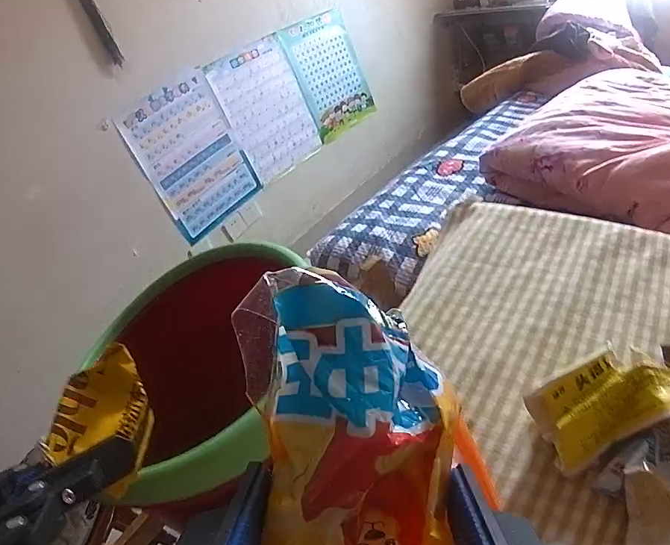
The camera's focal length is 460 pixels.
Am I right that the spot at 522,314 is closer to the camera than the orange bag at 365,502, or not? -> No.
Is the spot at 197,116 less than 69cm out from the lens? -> No.
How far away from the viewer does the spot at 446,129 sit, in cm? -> 261.9cm.
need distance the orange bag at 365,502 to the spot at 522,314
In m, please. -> 0.237m.
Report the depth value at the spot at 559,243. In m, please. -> 0.339m.
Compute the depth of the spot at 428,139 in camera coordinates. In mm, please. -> 2536mm.
